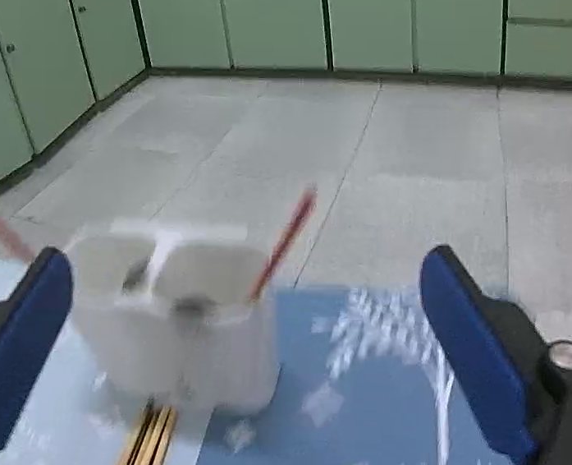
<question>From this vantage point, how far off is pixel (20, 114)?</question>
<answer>That's 1.61 m.</answer>
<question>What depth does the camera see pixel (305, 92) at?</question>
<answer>About 2.03 m from the camera.</answer>
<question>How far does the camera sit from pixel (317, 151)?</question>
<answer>Estimated at 1.65 m.</answer>
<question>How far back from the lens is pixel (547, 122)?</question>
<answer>The depth is 1.62 m.</answer>
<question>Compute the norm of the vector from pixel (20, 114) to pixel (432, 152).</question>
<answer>Looks like 1.44 m.</answer>
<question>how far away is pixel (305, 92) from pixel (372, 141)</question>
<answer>About 0.51 m apart.</answer>
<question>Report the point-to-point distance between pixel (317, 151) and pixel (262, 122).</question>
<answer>0.32 m or so.</answer>
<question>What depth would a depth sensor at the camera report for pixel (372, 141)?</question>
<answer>Around 1.65 m.</answer>
